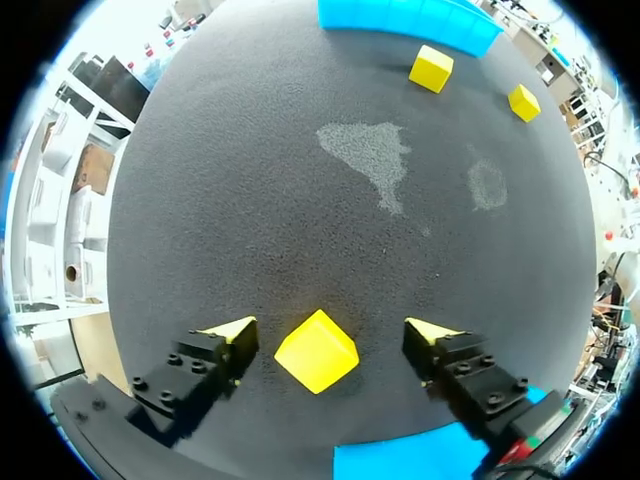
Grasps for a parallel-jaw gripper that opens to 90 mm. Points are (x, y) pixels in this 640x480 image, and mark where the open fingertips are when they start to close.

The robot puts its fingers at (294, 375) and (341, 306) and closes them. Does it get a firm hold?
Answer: Yes

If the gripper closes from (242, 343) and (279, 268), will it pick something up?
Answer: No

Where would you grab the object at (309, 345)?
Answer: [[252, 323], [382, 359]]

